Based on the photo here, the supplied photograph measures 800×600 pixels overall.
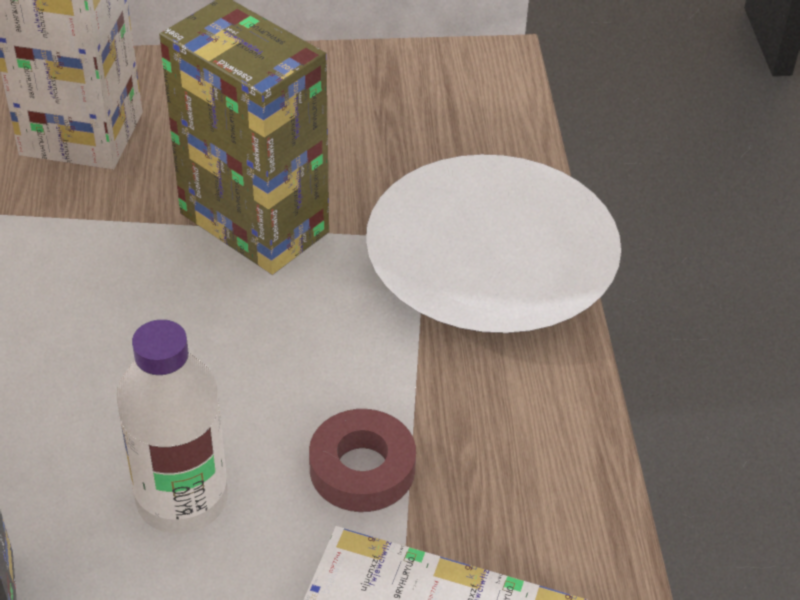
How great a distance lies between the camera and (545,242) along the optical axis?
105.9 centimetres

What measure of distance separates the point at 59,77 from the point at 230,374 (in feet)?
0.863

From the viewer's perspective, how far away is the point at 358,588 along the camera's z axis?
32.80 inches

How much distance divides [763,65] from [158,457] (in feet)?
5.713

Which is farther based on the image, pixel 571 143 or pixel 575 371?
pixel 571 143

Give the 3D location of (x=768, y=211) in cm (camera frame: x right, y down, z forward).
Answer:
(53.4, -12.8, 210.1)

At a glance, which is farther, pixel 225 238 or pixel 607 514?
pixel 225 238

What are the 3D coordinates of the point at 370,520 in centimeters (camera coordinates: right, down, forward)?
(-1.8, 13.6, 89.2)

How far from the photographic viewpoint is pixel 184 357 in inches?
31.43

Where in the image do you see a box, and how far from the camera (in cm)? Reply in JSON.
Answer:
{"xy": [248, 131], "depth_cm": 95.0}

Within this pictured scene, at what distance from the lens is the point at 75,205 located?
1.081 meters

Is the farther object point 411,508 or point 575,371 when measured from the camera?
point 575,371

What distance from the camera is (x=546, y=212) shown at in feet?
3.527

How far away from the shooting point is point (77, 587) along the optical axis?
85.4 cm

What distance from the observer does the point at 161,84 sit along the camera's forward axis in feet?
3.880

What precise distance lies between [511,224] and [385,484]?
26.6 cm

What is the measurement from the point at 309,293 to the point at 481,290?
121mm

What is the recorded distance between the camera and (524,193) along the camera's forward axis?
3.558 ft
